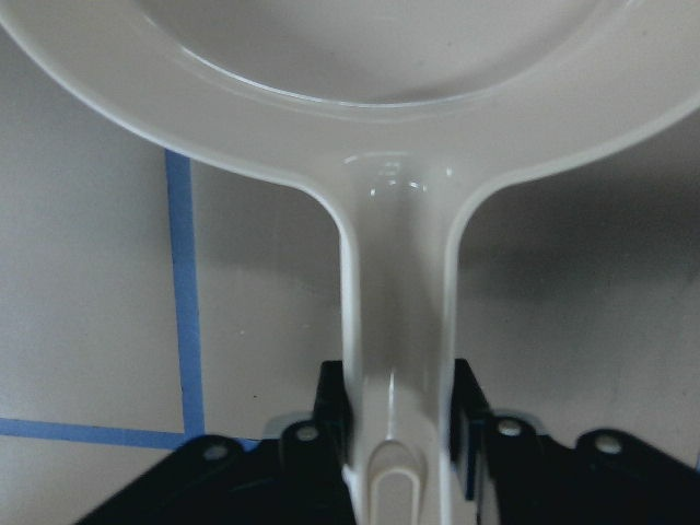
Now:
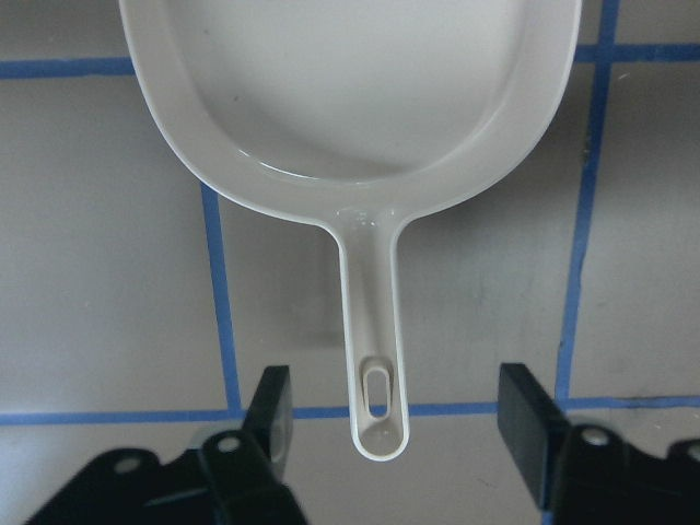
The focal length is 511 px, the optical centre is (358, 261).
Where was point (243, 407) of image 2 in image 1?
[208, 430]
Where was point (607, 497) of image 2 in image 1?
on the gripper
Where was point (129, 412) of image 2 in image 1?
[38, 423]
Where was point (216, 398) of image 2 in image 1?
[167, 415]
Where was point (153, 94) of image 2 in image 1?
out of view
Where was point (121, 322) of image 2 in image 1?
[25, 284]
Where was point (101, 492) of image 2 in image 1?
on the gripper
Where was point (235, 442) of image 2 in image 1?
on the gripper
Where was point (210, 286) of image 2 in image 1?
[164, 237]
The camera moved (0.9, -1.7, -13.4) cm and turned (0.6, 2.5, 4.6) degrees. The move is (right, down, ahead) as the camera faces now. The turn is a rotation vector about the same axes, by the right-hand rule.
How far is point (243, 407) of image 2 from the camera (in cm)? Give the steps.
Same point in image 1: (208, 430)
Lens distortion: small
Without the rotation = (208, 430) rotated by (-0.6, -2.5, -4.6) degrees = (197, 451)
Parallax in x = 197 - 243 = -46 px
Pixels from centre = 197 - 358 = -161 px
Depth = (focal length * move right - pixels from centre * move ahead) / parallax = (511 * 0.9 - (-161) * (-13.4)) / (-46) = (459.9 - 2157.4) / (-46) = -1697.5 / (-46) = 36.9 cm
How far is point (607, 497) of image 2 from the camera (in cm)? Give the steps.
Same point in image 1: it moves with the camera, so can't triangulate
Depth ~ 8.1 cm
